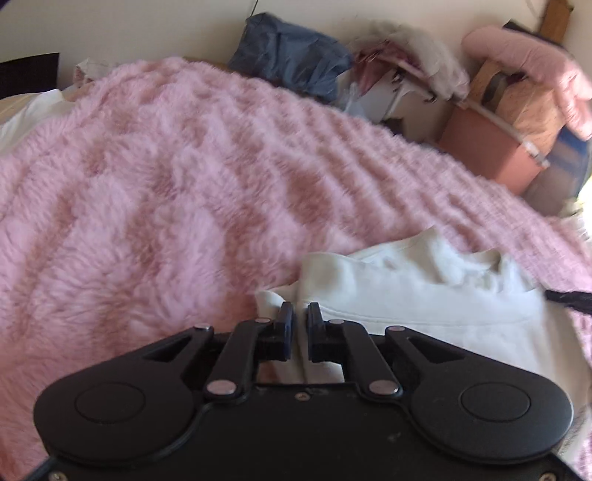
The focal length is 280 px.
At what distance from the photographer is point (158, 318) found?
0.132 metres

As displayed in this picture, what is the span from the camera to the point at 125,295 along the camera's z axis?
0.426 ft

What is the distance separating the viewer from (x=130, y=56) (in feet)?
3.203

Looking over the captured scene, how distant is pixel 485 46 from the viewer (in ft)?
3.188

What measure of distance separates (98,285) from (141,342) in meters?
0.044

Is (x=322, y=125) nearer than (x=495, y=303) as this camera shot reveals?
No

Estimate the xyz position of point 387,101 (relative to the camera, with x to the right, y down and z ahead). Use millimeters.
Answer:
(443, -742, 1281)

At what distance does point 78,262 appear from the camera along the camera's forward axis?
125 millimetres

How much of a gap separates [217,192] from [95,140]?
0.141 m

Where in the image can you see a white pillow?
(33, 110)

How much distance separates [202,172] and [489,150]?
1.443 metres

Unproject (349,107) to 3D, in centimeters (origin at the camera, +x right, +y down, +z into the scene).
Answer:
(22.5, -66.9, 124.5)

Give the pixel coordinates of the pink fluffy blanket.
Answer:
[166, 184]

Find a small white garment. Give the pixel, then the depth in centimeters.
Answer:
(425, 292), 22.8 centimeters

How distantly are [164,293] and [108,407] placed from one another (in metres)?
0.106

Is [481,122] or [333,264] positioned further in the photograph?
[481,122]

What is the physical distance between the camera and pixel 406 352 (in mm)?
74

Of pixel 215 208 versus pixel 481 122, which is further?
pixel 481 122

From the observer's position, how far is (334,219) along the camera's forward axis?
10.23 inches

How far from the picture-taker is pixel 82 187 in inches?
6.19
